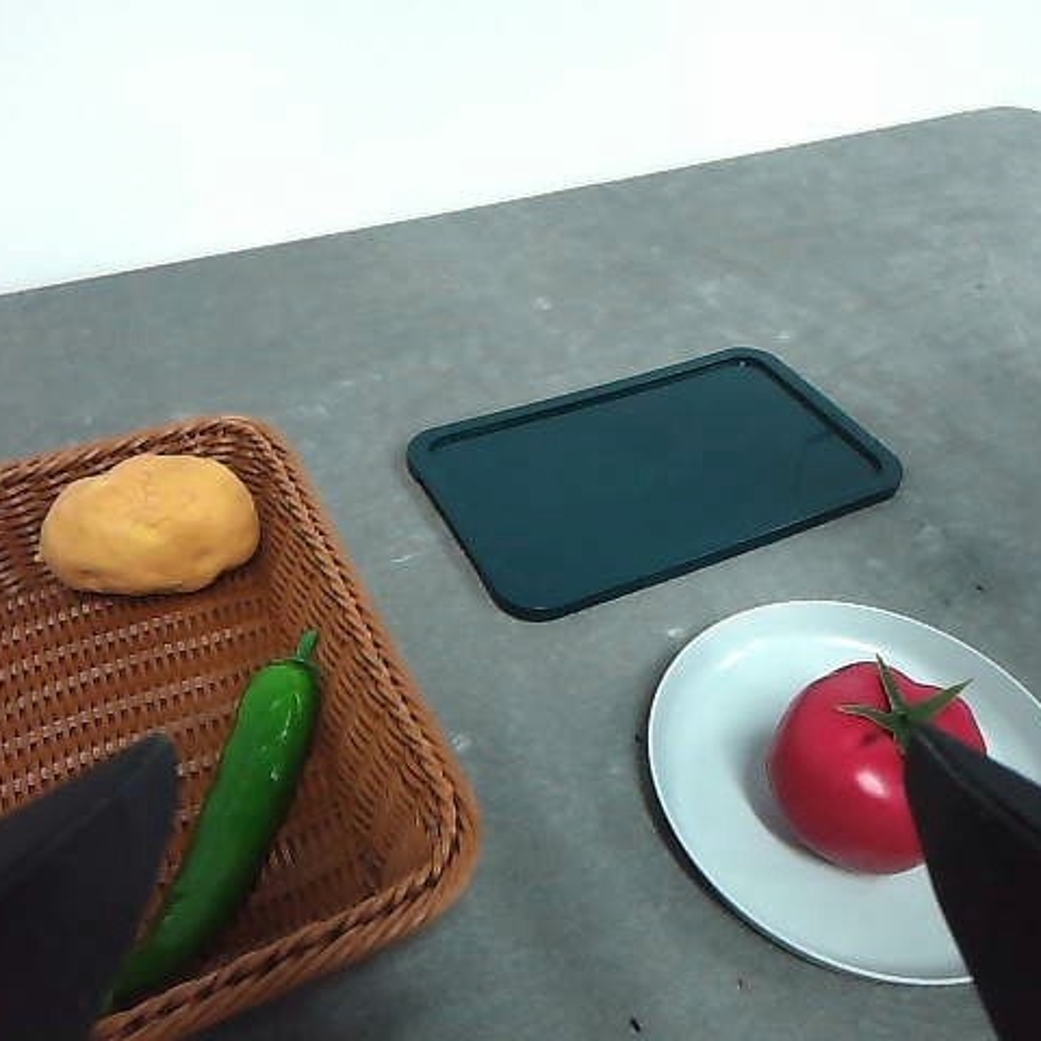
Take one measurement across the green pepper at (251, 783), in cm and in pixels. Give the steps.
Physical size ~ 14.7 cm
Opposite edges: (166, 976), (318, 635)
Size in pixels = sqrt((318 - 166)**2 + (976 - 635)**2) = 373 px
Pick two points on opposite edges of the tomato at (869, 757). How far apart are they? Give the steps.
Physical size ~ 7.8 cm
Opposite edges: (813, 853), (915, 681)
Size in pixels = sqrt((915 - 813)**2 + (853 - 681)**2) = 200 px
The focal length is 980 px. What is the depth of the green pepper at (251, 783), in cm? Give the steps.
Distance = focal length * physical size / size in pixels = 980 * 14.7 / 373 = 38.6 cm
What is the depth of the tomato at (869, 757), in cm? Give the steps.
Distance = focal length * physical size / size in pixels = 980 * 7.8 / 200 = 38.2 cm
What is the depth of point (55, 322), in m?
0.68
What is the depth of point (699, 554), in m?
0.53
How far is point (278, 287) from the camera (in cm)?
72.8
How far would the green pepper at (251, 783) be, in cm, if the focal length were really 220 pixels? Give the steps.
Distance = focal length * physical size / size in pixels = 220 * 14.7 / 373 = 8.7 cm
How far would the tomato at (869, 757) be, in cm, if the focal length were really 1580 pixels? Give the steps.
Distance = focal length * physical size / size in pixels = 1580 * 7.8 / 200 = 61.6 cm
